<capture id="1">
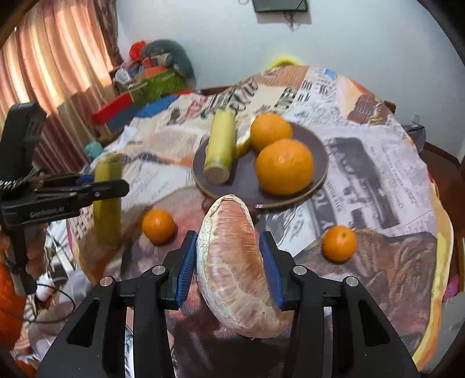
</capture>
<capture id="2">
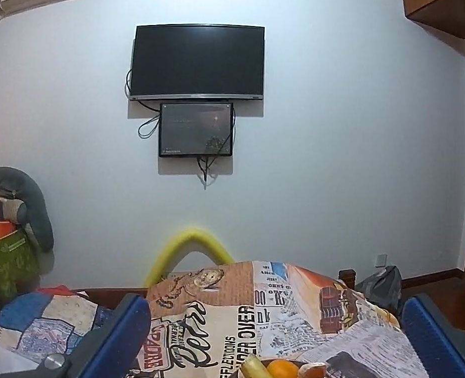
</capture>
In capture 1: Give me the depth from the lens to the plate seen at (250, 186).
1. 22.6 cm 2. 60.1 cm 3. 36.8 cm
1
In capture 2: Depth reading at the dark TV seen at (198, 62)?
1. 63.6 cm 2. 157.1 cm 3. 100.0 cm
2
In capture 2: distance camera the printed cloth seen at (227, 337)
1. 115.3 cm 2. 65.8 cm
2
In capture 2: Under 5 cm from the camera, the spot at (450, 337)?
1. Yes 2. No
2
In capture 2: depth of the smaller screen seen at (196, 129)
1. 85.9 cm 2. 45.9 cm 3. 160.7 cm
3
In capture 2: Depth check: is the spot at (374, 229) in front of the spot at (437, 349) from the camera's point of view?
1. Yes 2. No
2
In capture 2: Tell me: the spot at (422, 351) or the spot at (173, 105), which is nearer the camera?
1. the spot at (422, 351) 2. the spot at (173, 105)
1
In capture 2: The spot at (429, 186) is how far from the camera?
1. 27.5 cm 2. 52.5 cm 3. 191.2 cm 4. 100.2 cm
3
